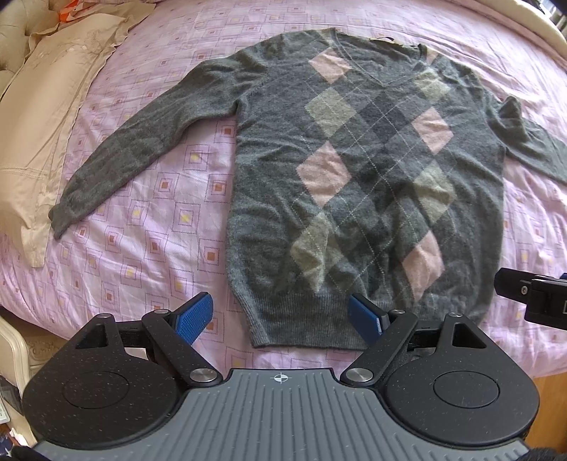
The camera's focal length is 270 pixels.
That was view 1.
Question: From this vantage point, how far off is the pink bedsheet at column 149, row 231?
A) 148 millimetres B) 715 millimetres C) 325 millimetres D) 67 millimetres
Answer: C

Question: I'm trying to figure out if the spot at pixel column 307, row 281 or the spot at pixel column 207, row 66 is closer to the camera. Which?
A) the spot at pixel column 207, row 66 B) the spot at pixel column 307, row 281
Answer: B

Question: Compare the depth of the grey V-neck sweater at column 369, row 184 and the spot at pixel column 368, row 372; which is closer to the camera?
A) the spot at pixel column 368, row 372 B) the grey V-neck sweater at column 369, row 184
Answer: A

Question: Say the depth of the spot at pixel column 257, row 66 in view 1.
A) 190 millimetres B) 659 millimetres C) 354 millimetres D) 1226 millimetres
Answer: C

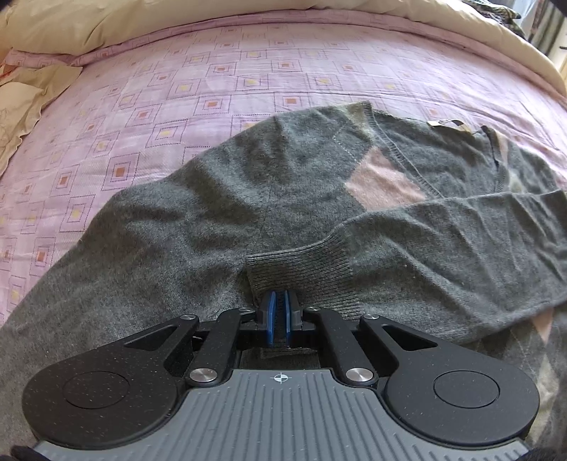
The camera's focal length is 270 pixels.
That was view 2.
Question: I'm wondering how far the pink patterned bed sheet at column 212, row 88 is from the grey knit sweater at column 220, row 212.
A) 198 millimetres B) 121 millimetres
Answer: A

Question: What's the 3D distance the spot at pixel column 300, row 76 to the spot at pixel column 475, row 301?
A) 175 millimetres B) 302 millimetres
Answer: B

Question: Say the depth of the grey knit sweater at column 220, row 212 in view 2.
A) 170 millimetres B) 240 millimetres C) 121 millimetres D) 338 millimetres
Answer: A

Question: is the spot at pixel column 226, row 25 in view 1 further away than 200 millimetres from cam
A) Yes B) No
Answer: A

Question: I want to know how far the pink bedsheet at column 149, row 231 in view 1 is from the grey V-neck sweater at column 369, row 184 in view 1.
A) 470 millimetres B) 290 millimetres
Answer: B

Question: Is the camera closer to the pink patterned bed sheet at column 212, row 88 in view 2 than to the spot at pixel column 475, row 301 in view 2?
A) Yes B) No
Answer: B

